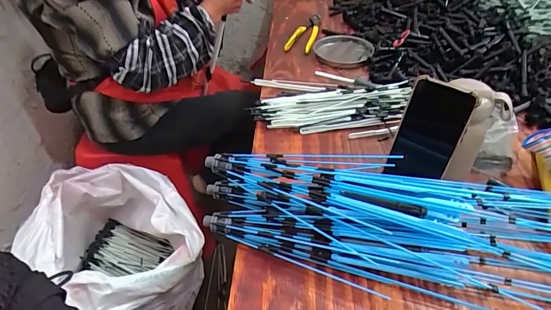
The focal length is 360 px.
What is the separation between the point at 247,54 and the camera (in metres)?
1.448

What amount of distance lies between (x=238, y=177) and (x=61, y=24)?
0.522 meters

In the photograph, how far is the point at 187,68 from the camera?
0.764m

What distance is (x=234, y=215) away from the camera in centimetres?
43.5

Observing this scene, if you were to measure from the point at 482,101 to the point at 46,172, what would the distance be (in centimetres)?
120.1

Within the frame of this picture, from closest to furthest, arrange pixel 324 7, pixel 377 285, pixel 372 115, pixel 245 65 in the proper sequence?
pixel 377 285 → pixel 372 115 → pixel 324 7 → pixel 245 65

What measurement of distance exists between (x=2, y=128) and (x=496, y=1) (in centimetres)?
134.9

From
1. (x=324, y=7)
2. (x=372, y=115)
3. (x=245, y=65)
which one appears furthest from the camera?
(x=245, y=65)

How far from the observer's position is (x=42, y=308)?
30.7 centimetres

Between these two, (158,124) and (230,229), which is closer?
(230,229)

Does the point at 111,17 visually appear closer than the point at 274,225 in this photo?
No

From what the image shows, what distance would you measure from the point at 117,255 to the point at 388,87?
80.1cm

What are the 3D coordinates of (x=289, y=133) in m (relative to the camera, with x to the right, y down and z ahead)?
(0.024, -0.036, 0.602)

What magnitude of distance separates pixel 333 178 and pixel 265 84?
0.364m

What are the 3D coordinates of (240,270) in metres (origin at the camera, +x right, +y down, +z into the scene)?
(-0.040, 0.135, 0.419)

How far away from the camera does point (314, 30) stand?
0.885m

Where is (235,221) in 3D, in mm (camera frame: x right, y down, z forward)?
(-49, 80, 433)

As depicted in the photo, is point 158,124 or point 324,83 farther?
point 158,124

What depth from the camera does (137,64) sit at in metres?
0.701

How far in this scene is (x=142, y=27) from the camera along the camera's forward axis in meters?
0.694

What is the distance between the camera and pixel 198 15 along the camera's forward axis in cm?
73.4

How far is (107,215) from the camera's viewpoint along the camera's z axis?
1.061m

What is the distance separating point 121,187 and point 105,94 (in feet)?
0.790
